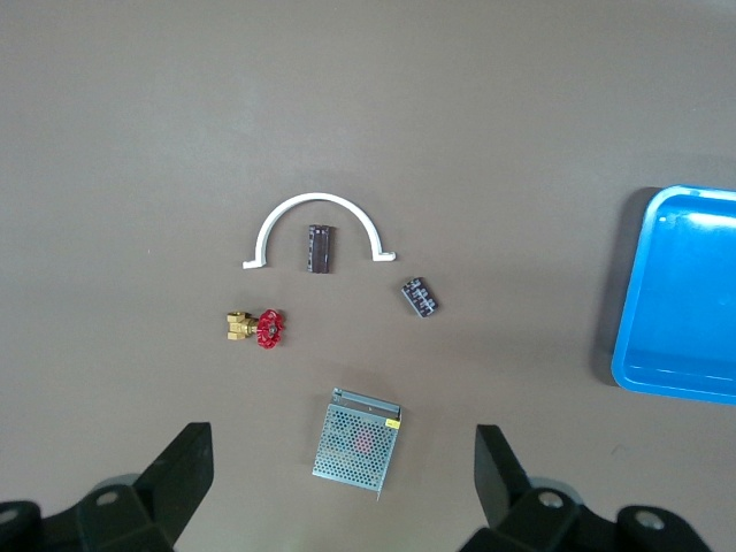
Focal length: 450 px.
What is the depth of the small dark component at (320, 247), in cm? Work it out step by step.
Physical span ≈ 6.1 cm
Edge pixels: (319, 273), (322, 226)
Apparent span = √((322 - 319)² + (273 - 226)²) = 47 px
Distance from the camera = focal length × physical span / apparent span = 450 × 6.1 / 47 = 58.4 cm
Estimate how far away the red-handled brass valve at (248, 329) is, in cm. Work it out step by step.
Physical span ≈ 7.3 cm
Edge pixels: (229, 329), (282, 329)
Apparent span = 282 - 229 = 53 px
Distance from the camera = focal length × physical span / apparent span = 450 × 7.3 / 53 = 62.0 cm
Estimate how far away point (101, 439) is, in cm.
66.6
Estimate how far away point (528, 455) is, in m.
0.627
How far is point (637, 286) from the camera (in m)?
0.548
